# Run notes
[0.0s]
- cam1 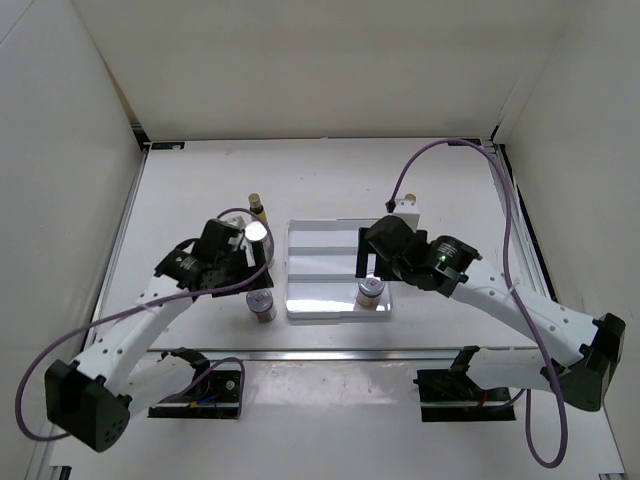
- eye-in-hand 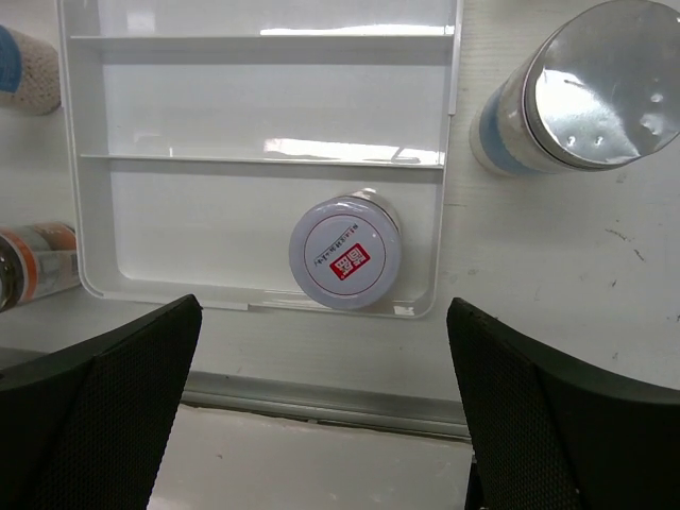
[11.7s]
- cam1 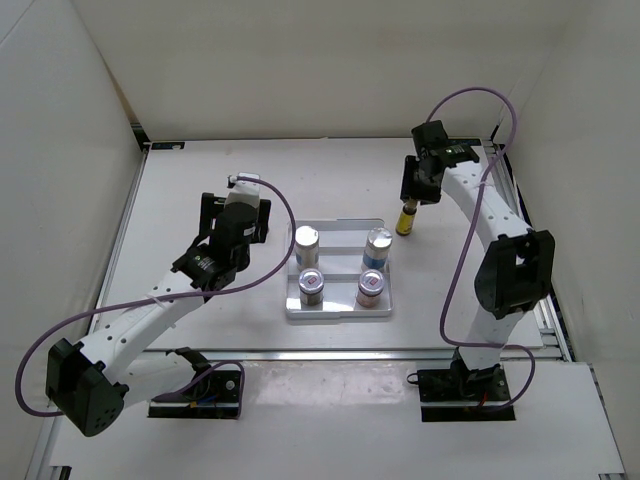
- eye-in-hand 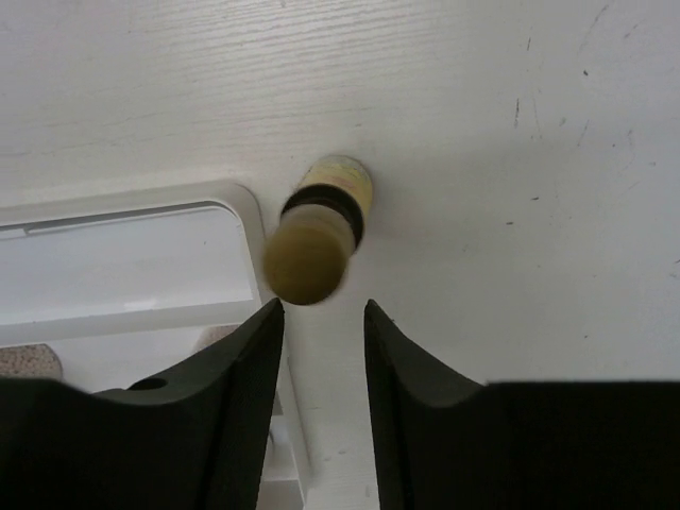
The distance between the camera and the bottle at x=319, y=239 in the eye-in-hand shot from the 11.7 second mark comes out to 134 millimeters.
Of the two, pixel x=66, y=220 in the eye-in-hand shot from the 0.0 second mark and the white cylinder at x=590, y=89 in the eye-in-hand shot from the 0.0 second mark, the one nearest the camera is the white cylinder at x=590, y=89 in the eye-in-hand shot from the 0.0 second mark.
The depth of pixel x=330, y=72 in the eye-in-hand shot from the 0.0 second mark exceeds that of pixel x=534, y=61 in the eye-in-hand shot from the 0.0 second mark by 140 millimeters.
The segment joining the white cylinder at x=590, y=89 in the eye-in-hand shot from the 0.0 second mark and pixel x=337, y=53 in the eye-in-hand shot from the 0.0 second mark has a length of 192 millimeters.
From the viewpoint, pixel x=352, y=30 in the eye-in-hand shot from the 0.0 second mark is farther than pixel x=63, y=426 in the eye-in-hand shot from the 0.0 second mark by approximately 213 millimeters.
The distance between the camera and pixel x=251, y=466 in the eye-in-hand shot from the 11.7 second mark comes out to 100 millimeters.
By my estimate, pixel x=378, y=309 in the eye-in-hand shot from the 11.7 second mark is 129 millimeters from the camera.
